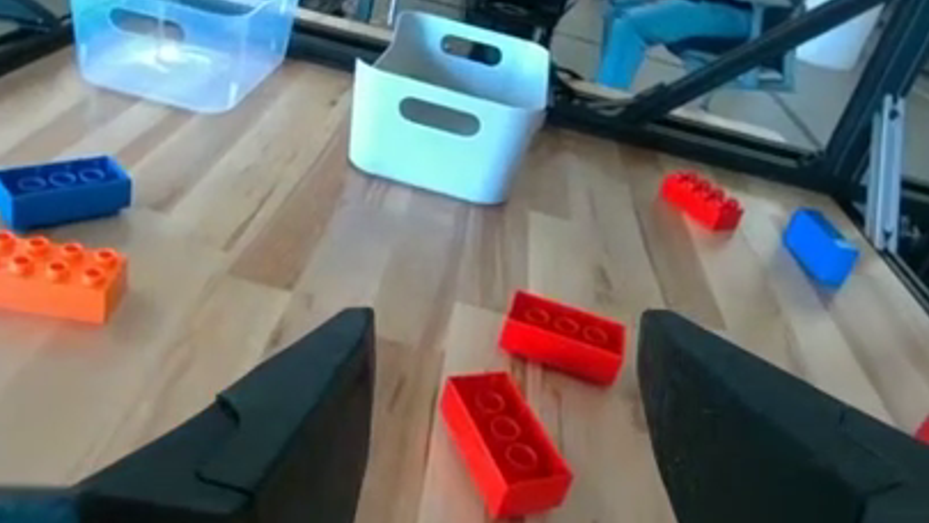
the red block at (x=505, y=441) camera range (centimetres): 31.2
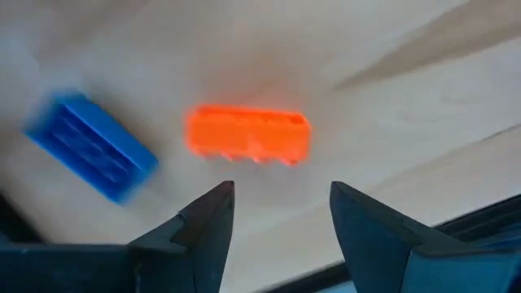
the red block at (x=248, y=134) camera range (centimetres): 13.3
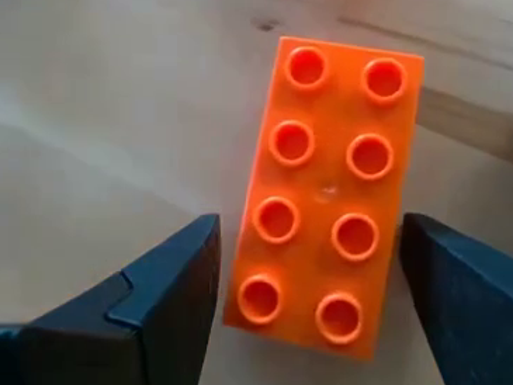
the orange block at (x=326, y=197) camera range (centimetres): 9.2
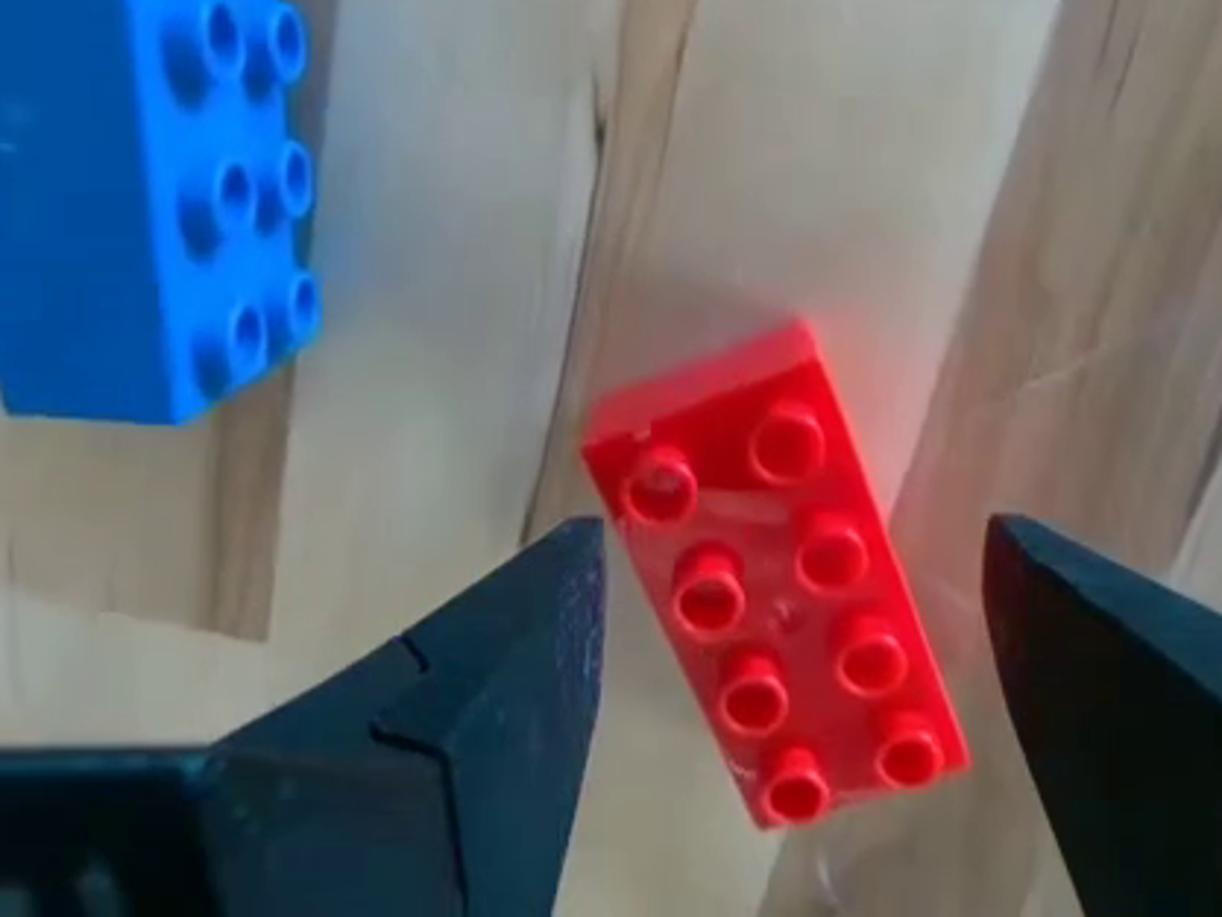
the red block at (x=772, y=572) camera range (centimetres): 12.2
